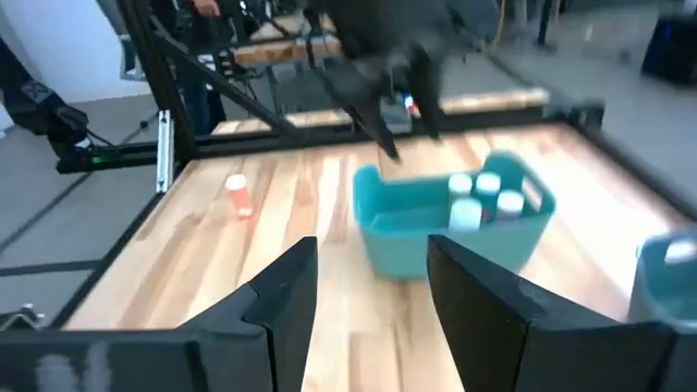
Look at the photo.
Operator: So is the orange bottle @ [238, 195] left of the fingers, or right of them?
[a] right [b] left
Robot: [b]
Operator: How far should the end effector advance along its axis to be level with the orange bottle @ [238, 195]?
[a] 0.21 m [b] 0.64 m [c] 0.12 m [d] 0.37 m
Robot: [d]
